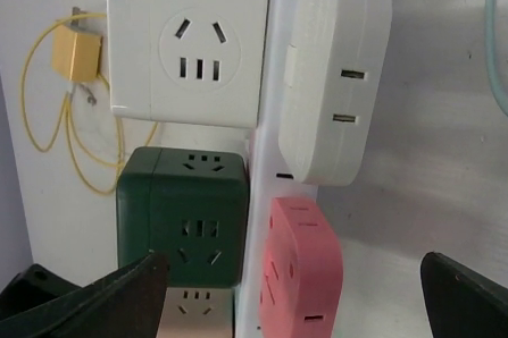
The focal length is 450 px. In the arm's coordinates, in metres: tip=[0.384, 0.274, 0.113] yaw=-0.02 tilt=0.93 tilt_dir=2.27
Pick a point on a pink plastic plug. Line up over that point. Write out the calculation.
Pink plastic plug: at (302, 254)
Where the gripper would land: (302, 260)
Offset right in the image ≈ 0.000 m
Offset up in the image ≈ 0.002 m
Image right, in the arm's axes = (cos(yaw), sin(yaw)) = (cos(-0.02), sin(-0.02)) = (1.000, -0.020)
Image up, in the arm's axes = (-sin(yaw), cos(yaw)) = (0.020, 1.000)
Move = offset right × image right + offset up × image up = 0.000 × (1.000, -0.020) + 0.002 × (0.020, 1.000) = (0.000, 0.002) m
Goal = tip + move = (0.384, 0.274) + (0.000, 0.002) = (0.384, 0.276) m
Length of the move = √(0.000² + 0.002²) = 0.002 m
Lined up before moving (within 0.02 m)? 0.002 < 0.02, so yes
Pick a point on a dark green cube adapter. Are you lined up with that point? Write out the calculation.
Dark green cube adapter: at (181, 197)
Where the gripper would land: (302, 260)
Offset right in the image ≈ -0.066 m
Offset up in the image ≈ 0.013 m
Image right, in the arm's axes = (cos(yaw), sin(yaw)) = (cos(-0.02), sin(-0.02)) = (1.000, -0.020)
Image up, in the arm's axes = (-sin(yaw), cos(yaw)) = (0.020, 1.000)
Move = offset right × image right + offset up × image up = -0.066 × (1.000, -0.020) + 0.013 × (0.020, 1.000) = (-0.066, 0.014) m
Goal = tip + move = (0.384, 0.274) + (-0.066, 0.014) = (0.318, 0.288) m
Length of the move = √((-0.066)² + 0.014²) = 0.067 m
Lined up (within 0.02 m)? 0.067 ≥ 0.02, so no
